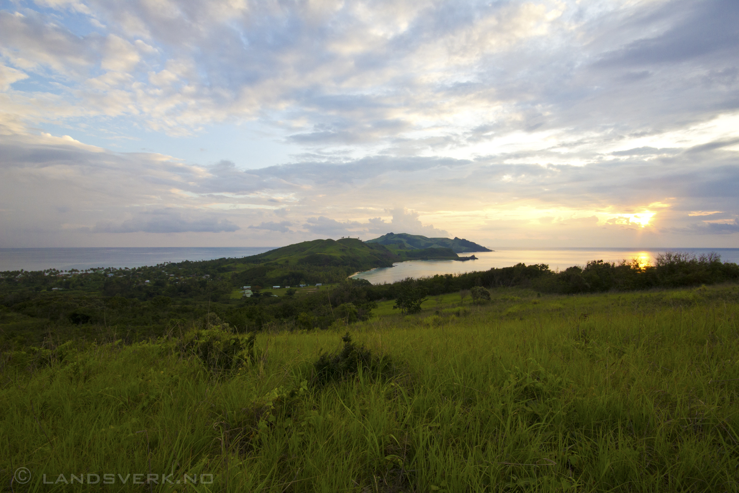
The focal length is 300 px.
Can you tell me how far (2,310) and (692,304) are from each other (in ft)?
168

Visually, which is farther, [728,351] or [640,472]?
[728,351]

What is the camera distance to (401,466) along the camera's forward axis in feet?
6.57

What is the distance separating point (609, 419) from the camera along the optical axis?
246 centimetres

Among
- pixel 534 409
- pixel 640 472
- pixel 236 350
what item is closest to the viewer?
pixel 640 472

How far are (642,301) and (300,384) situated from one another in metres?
15.7

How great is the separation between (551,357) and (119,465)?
167 inches

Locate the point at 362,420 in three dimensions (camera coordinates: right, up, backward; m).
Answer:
(-0.06, -1.49, -2.56)

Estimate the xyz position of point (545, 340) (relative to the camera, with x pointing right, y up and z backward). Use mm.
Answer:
(2578, -1374, -4391)

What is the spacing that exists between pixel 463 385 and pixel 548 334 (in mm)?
2644

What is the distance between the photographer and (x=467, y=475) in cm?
191

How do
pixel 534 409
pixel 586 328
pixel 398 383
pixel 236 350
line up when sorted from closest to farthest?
pixel 534 409, pixel 398 383, pixel 236 350, pixel 586 328

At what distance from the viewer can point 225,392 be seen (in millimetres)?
2906

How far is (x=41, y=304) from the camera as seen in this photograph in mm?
33250

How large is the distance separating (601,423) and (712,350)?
277 cm

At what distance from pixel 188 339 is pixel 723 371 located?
656cm

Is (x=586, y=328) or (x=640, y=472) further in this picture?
(x=586, y=328)

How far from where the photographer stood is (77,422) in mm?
2510

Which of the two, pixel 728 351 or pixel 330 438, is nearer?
pixel 330 438

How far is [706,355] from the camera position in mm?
3641

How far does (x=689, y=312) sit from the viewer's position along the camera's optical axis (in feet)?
18.1

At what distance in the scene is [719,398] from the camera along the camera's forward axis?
259cm

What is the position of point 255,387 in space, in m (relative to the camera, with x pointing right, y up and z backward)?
(-1.13, -1.40, -2.98)
